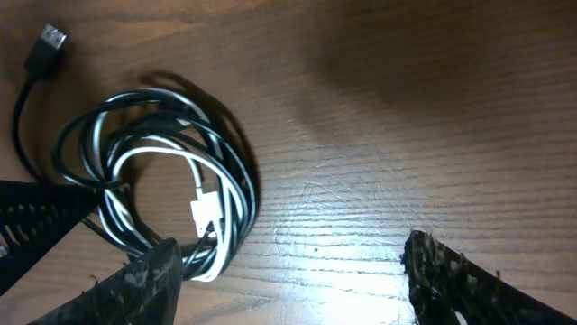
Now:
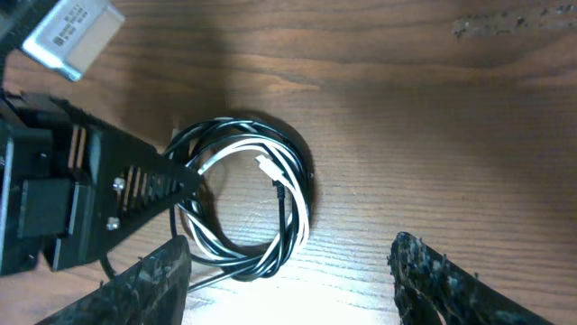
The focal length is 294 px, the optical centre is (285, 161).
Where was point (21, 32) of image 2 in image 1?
moved
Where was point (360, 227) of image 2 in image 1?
[470, 181]
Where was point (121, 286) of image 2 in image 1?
on the gripper
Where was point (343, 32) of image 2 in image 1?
out of view
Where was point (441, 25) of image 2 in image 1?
out of view
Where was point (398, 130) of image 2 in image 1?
[527, 16]
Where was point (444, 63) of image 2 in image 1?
out of view
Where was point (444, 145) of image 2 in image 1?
out of view
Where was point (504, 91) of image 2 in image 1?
out of view
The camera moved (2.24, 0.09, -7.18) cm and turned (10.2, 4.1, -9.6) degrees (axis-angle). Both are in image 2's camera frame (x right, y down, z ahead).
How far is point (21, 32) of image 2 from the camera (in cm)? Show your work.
Match in image 1: it moved, so can't triangulate
Depth by eye ~ 11.9 cm
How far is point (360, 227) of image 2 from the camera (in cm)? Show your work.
Match in image 1: (470, 181)
Lens distortion: small
Corrected for the turn = (470, 181) rotated by (-10.2, -4.1, 9.6) degrees = (438, 262)
Shift in x = 438 - 360 = 78 px
Pixels from centre = 438 - 285 = 153 px
Depth = (focal length * move right - pixels from centre * move ahead) / shift = (294 * 2.24 - 153 * (-7.18)) / 78 = (658.56 - (-1098.54)) / 78 = 1757.1 / 78 = 22.5 cm
